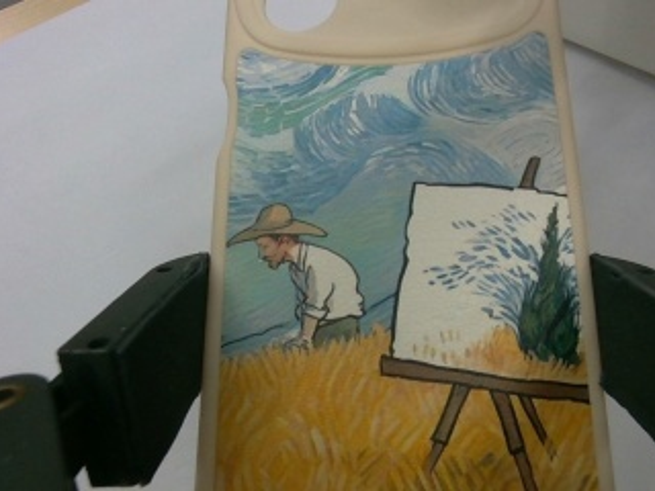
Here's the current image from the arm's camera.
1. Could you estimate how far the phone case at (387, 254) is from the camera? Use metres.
0.083
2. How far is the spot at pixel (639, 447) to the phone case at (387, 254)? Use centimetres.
13.4
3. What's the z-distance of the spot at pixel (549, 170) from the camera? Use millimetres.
83
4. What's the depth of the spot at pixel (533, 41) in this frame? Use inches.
3.5
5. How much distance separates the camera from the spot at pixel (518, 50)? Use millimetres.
89
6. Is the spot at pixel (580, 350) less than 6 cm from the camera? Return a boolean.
false
